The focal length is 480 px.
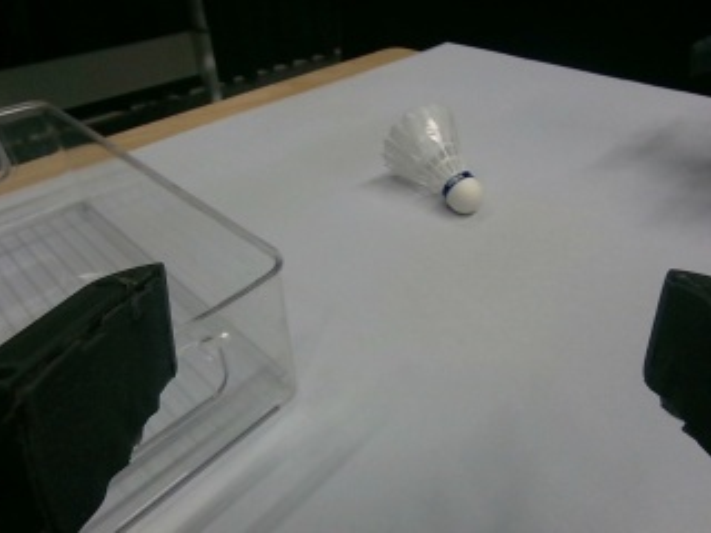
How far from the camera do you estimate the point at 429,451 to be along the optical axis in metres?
0.20

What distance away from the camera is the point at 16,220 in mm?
343

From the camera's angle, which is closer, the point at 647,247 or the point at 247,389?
the point at 247,389

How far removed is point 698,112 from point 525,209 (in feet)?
0.94

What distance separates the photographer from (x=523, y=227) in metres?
0.33

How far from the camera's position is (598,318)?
10.36 inches

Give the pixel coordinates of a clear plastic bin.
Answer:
(61, 292)

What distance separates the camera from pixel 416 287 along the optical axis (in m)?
0.28

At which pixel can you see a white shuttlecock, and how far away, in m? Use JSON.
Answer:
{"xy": [432, 156], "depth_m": 0.346}

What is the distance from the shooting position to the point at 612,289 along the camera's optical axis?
281mm

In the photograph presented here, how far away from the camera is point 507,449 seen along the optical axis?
20.4 cm

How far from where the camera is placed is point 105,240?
32.3cm

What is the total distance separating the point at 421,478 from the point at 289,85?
0.50 metres

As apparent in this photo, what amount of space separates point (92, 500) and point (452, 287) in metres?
0.24

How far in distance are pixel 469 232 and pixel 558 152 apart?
0.16 meters

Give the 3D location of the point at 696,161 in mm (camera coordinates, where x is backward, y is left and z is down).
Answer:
(-403, -291, -90)

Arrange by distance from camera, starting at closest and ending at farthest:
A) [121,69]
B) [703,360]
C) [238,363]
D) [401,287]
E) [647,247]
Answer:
[703,360], [238,363], [401,287], [647,247], [121,69]

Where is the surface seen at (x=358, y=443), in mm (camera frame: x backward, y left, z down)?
(-208, -2, 76)

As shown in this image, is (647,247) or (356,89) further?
(356,89)
